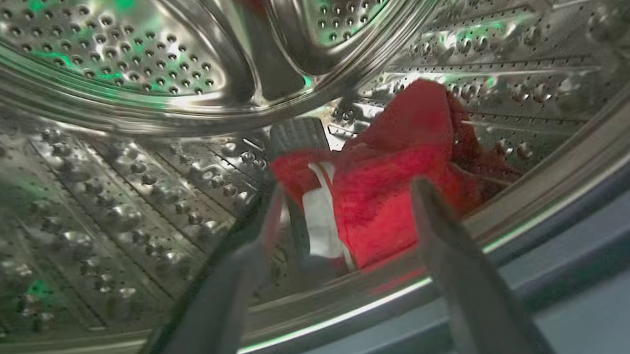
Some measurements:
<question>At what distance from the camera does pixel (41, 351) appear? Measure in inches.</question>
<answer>6.1 inches</answer>
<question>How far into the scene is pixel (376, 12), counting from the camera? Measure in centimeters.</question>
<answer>35.9 centimeters</answer>
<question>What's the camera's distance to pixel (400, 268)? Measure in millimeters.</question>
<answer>177 millimeters</answer>
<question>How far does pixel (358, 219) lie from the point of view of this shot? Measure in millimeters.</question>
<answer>221 millimeters</answer>
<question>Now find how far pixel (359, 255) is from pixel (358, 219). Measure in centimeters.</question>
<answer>2.4 centimeters</answer>
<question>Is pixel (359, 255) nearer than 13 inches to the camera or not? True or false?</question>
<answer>True</answer>
